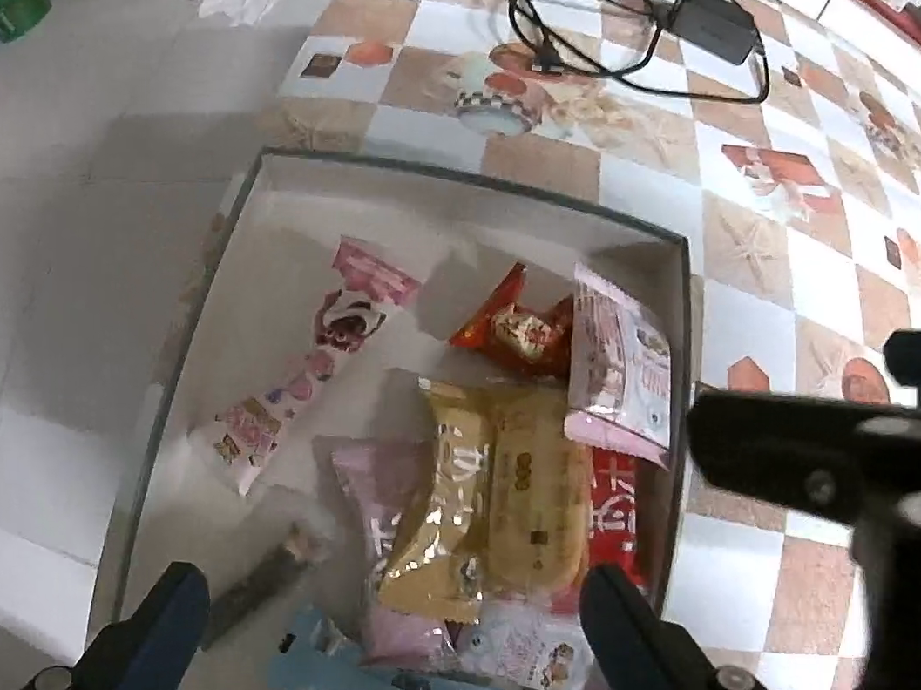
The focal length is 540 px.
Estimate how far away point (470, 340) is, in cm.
22.4
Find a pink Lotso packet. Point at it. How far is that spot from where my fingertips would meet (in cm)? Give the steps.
Where the fingertips would meet: at (393, 565), depth ≈ 13.1 cm
Pink Lotso packet: at (374, 290), depth ≈ 21.0 cm
Ahead = object depth - fingertip depth = 21.0 - 13.1 = 7.9 cm
Right of the fingertips ≈ -0.8 cm
Down from the fingertips ≈ -8.9 cm
Total distance = sqrt(ahead^2 + right^2 + down^2) = sqrt(7.9^2 + (-0.8)^2 + (-8.9)^2) = 11.9 cm
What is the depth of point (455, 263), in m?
0.246
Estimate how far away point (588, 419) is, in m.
0.183
